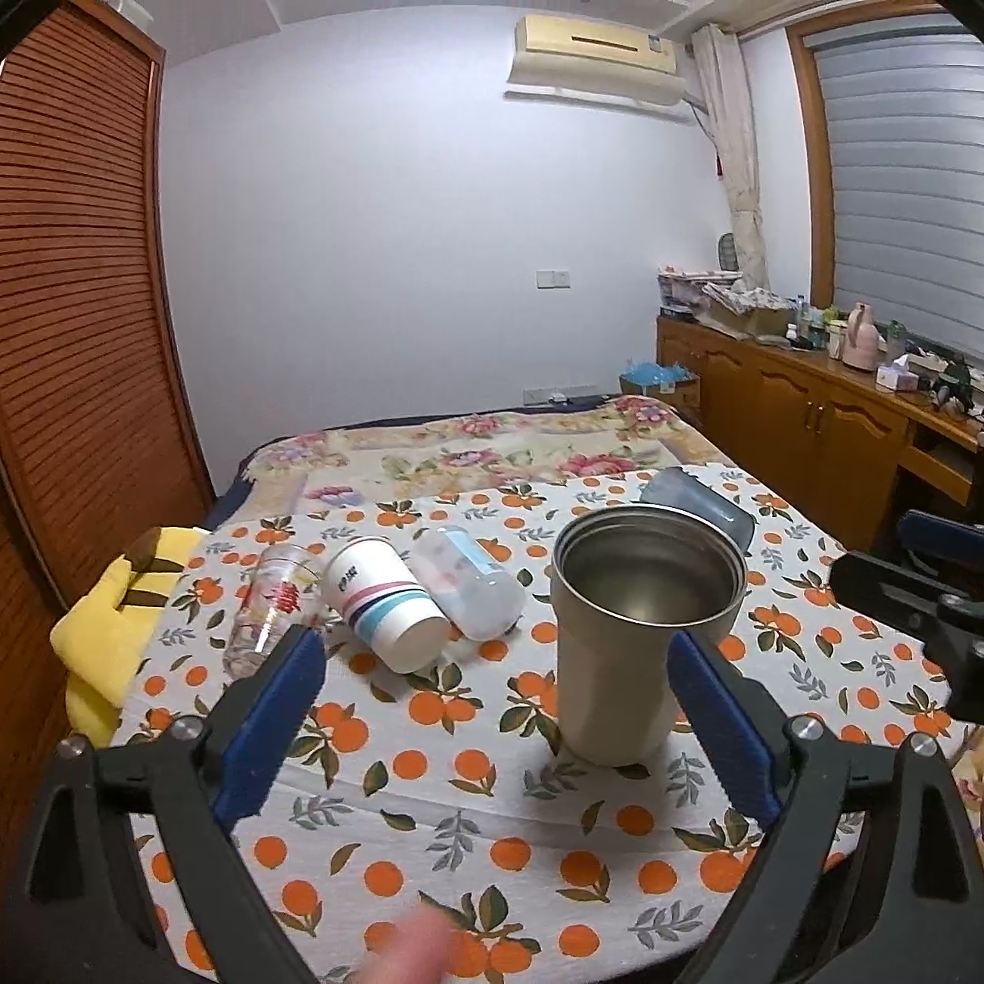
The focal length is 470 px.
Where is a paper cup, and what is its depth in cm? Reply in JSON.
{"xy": [369, 586], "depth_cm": 30.3}
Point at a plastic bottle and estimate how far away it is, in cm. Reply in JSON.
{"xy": [465, 582], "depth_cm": 32.1}
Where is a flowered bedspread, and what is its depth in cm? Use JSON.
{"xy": [474, 453], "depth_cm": 130.0}
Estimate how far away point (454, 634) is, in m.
0.34
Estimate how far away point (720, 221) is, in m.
2.08
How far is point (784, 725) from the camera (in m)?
0.07
